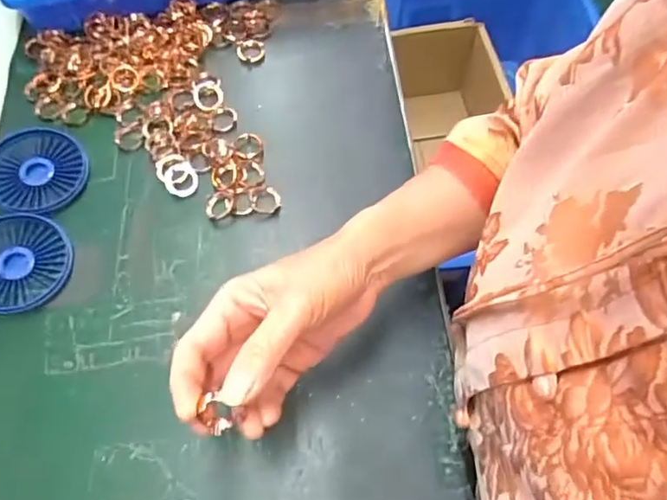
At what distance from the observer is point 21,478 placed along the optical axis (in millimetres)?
387

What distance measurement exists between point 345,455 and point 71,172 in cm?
34.5

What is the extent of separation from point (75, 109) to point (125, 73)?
0.06m

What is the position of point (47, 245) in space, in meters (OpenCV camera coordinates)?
(-0.244, -0.004, 0.457)

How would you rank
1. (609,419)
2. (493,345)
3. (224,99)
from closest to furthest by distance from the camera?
(609,419), (493,345), (224,99)

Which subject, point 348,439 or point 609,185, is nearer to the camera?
point 609,185

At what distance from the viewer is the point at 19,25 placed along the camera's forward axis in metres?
0.54

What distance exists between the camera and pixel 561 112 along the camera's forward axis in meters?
0.29

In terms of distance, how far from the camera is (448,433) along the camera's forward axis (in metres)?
0.40

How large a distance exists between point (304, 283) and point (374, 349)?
144 mm

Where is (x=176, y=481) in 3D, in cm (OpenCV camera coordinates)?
(-11.2, 16.5, 38.7)

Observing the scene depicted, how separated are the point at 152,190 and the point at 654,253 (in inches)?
15.79

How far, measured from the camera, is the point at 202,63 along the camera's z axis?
0.54 m

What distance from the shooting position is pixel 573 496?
0.740 feet

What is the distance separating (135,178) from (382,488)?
335mm

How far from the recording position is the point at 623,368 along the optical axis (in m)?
0.22

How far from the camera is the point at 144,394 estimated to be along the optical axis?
0.41m

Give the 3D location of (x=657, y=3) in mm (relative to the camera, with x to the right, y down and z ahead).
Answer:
(147, -112, 248)

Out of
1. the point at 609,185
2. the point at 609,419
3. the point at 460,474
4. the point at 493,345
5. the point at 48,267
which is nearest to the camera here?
the point at 609,419

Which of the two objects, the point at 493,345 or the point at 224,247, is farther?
the point at 224,247

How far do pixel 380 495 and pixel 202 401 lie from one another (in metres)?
0.17

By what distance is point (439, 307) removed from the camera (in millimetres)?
436

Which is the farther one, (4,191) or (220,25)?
(220,25)
